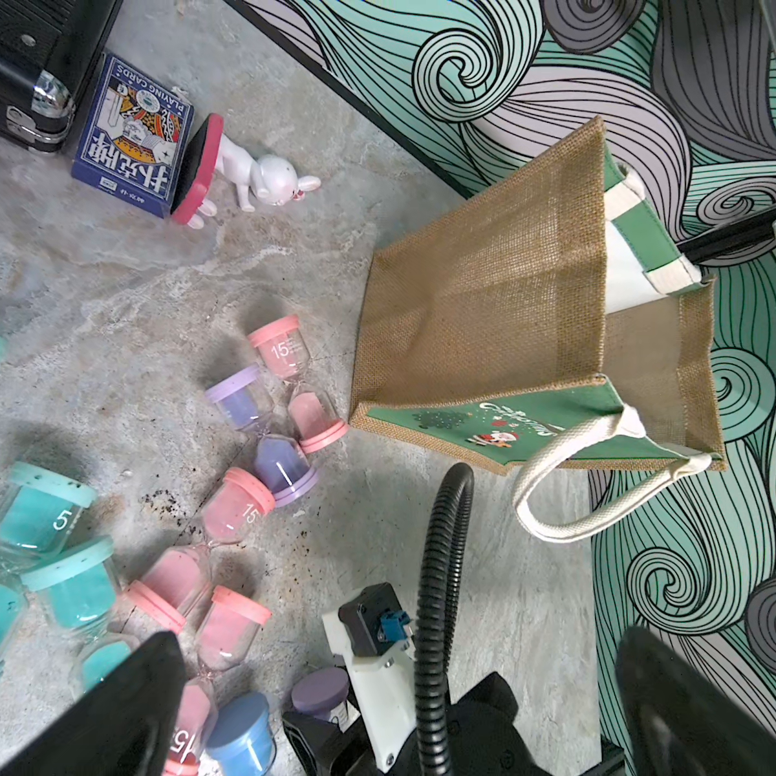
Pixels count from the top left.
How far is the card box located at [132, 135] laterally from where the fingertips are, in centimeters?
About 18.7 cm left.

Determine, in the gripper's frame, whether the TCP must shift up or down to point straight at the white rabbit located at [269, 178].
It's up.

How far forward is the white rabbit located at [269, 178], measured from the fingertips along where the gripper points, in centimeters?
Approx. 33.4 cm.

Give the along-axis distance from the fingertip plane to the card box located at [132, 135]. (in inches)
Roughly 11.4 in.

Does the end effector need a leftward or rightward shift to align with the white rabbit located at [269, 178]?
Looks like left.

